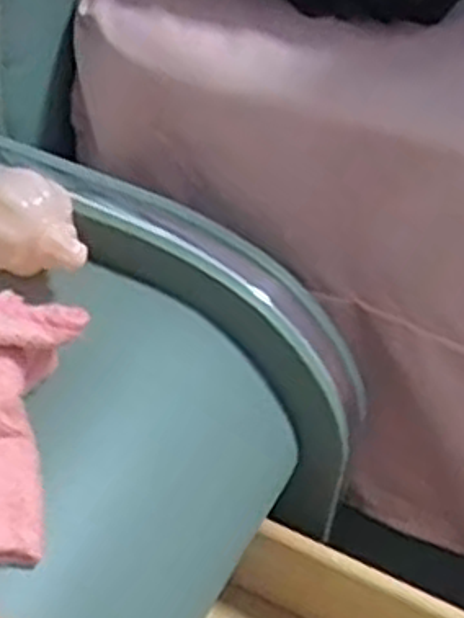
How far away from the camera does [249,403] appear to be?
1.724 feet

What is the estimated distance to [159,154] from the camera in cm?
55.0

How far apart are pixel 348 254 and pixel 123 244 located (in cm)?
11.9

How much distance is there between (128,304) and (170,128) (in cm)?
9.8

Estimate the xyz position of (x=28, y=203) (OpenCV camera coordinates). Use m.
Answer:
(-0.096, -0.050, 0.467)

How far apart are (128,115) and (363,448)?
0.238 m

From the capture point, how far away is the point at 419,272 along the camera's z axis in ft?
1.681

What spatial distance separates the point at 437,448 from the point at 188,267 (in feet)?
0.612

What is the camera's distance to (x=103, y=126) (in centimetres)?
56.4

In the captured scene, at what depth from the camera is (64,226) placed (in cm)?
47.6

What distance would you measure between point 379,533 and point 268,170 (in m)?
0.249

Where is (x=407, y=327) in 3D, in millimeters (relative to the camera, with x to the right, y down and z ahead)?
(94, 10, 531)

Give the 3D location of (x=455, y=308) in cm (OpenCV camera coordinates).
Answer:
(11.5, 0.0, 51.4)

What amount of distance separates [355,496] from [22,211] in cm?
28.3

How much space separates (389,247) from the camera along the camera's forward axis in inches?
20.15

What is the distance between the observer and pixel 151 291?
1.669 ft

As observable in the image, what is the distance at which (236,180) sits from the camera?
0.527 m

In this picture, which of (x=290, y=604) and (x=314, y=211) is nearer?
(x=314, y=211)

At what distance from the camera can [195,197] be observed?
551mm
